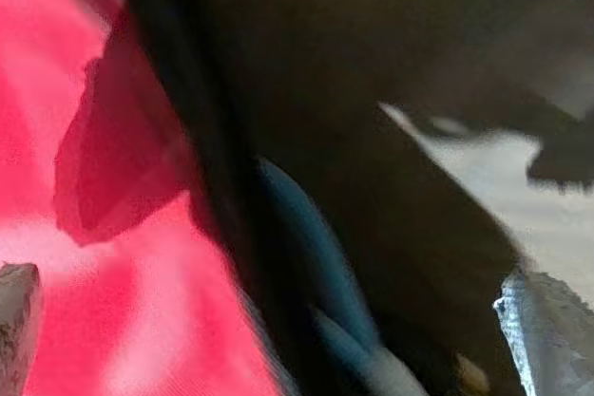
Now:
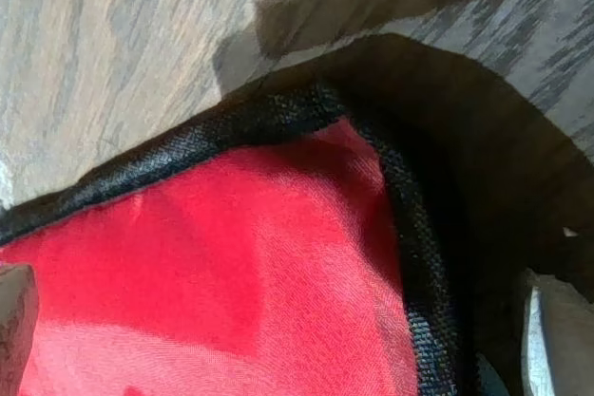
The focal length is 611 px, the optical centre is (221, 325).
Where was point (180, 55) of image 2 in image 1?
out of view
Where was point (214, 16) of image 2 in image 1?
out of view
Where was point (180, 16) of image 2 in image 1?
out of view
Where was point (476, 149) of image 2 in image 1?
out of view
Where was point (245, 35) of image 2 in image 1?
out of view
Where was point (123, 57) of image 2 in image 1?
out of view
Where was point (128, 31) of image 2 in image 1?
out of view
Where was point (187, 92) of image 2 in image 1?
out of view
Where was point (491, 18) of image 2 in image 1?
out of view
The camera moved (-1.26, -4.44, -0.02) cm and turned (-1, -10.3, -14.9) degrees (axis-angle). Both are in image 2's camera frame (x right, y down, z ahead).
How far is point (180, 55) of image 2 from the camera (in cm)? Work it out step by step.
Same point in image 1: out of view, so can't triangulate
Estimated depth ≈ 16.3 cm
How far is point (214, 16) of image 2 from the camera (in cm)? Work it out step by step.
Same point in image 1: out of view, so can't triangulate
Estimated depth ≈ 14.8 cm
